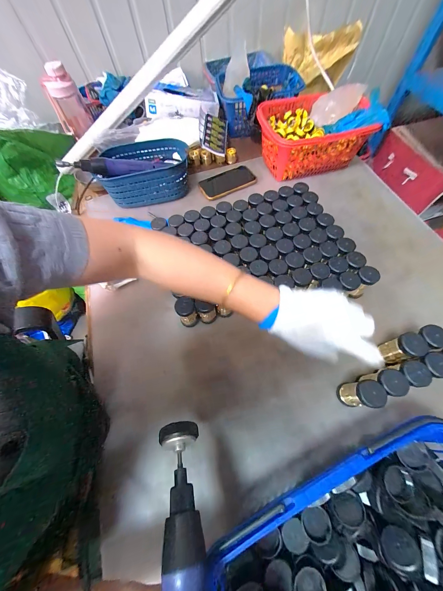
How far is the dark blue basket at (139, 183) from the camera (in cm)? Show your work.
Opposite edges: (96, 178), (188, 178)
Real size ≈ 24.1 cm
Apparent size = 188 − 96 = 92 px
Focal length ≈ 220 px
Distance from the camera = focal length × real size ÷ apparent size = 220 × 24.1 ÷ 92 = 57.6 cm
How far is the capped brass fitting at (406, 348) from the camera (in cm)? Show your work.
Opposite edges: (384, 360), (425, 340)
Real size ≈ 7.3 cm
Apparent size = √((425 − 384)² + (360 − 340)²) = 46 px
Distance from the camera = focal length × real size ÷ apparent size = 220 × 7.3 ÷ 46 = 34.9 cm
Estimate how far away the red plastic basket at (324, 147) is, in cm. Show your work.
Opposite edges: (259, 125), (381, 125)
Real size ≈ 32.4 cm
Apparent size = 381 − 259 = 122 px
Distance from the camera = focal length × real size ÷ apparent size = 220 × 32.4 ÷ 122 = 58.4 cm
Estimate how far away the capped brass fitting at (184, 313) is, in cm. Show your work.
Opposite edges: (186, 297), (186, 327)
Real size ≈ 5.4 cm
Apparent size = 327 − 297 = 30 px
Distance from the camera = focal length × real size ÷ apparent size = 220 × 5.4 ÷ 30 = 39.6 cm
